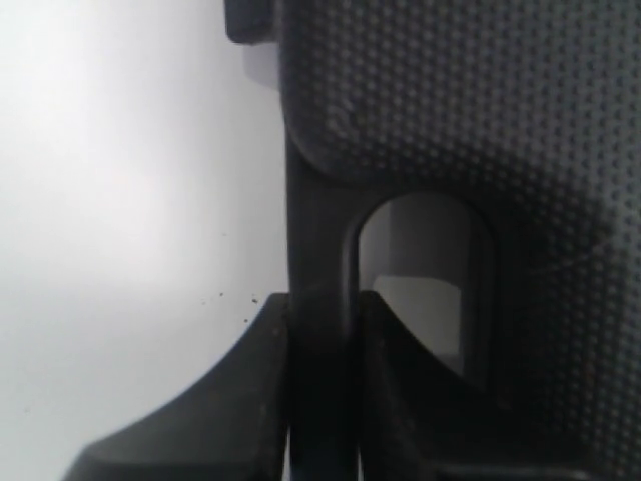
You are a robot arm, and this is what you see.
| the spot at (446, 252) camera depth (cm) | 12.2 |
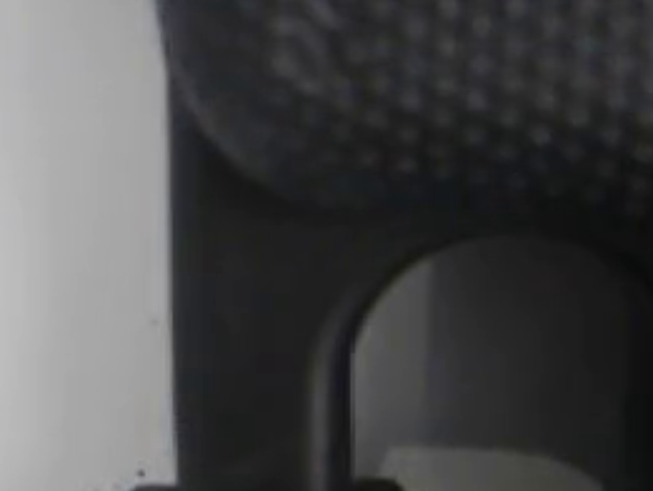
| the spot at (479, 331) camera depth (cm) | 12.2 |
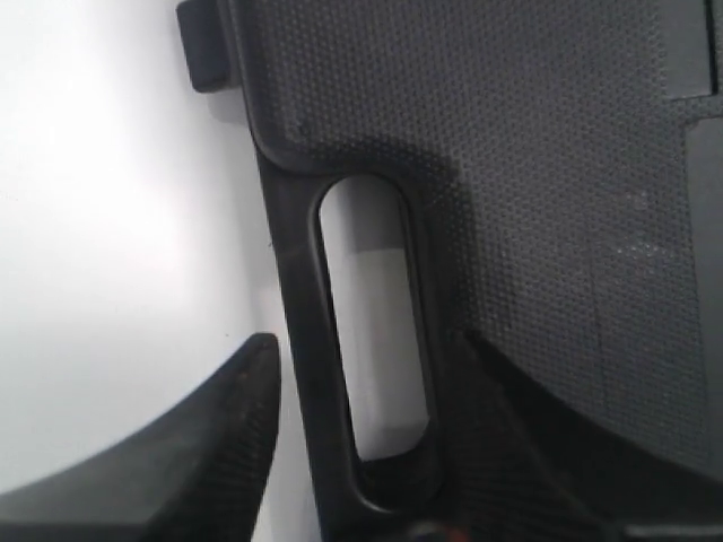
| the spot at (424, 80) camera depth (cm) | 12.9 |
